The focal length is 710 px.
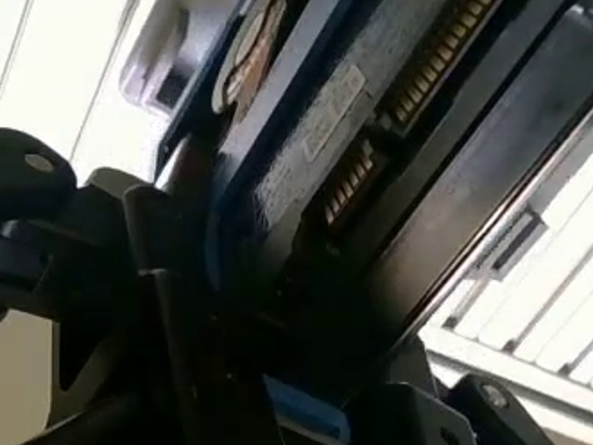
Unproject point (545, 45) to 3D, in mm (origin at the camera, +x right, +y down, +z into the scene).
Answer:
(31, -22, 93)

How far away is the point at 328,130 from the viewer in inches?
4.50

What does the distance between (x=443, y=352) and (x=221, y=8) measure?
0.225 m

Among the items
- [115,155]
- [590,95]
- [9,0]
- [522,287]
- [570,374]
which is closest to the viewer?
[590,95]

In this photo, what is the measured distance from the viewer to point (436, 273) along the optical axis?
0.104 meters

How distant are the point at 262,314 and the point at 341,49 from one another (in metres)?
0.046

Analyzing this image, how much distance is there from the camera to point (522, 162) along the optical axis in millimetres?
97

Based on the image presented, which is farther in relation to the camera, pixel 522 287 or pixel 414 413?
pixel 522 287

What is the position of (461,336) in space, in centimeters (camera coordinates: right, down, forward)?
(8.9, 6.2, 39.6)

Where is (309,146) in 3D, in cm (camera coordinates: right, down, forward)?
(0.2, -1.2, 11.8)

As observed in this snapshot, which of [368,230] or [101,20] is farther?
[101,20]

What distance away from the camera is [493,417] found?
0.117 meters

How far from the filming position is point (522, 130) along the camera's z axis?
0.096 m

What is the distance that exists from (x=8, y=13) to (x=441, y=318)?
0.858ft

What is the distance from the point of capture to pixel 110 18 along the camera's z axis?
0.971 feet

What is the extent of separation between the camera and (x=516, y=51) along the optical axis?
0.095 m

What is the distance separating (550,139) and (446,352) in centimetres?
32.1

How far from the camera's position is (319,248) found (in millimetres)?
111

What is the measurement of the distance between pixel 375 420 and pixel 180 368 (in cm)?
3.6

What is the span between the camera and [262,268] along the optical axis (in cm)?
11.5

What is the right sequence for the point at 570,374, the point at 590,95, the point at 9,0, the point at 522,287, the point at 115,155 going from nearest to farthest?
the point at 590,95, the point at 9,0, the point at 115,155, the point at 522,287, the point at 570,374

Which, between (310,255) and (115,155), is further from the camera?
(115,155)

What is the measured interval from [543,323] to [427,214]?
1.047 feet
